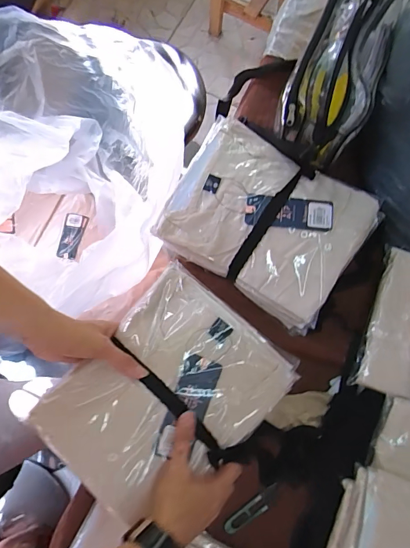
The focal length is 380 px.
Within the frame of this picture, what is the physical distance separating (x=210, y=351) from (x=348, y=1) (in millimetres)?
525

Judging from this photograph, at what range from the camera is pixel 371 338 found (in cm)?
53.9

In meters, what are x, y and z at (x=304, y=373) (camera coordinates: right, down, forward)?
(0.160, 0.160, 0.611)

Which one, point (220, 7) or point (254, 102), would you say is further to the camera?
point (220, 7)

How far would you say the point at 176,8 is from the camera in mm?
1544

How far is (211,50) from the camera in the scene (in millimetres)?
1498

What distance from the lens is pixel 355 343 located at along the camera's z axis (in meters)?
0.58

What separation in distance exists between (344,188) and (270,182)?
0.11 m

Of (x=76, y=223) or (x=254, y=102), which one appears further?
(x=76, y=223)

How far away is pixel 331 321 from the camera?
1.931ft

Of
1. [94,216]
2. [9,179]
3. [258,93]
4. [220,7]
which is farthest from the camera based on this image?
[220,7]

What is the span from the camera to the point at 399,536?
0.46 meters

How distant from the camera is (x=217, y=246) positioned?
0.55 m

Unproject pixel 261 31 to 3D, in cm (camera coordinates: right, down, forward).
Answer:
(20.8, -90.1, 140.1)

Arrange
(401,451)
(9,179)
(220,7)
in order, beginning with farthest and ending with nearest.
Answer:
(220,7), (9,179), (401,451)

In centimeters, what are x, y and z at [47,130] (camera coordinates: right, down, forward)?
(-28.7, -26.2, 68.9)

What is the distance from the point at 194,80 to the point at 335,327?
66.8cm

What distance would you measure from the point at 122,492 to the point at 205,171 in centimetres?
42.2

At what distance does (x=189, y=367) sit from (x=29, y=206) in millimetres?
661

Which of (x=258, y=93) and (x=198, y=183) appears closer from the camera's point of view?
(x=198, y=183)

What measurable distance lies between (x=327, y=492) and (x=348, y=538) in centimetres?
6.4

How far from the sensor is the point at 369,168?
60.1 cm

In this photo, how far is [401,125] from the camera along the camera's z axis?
533mm
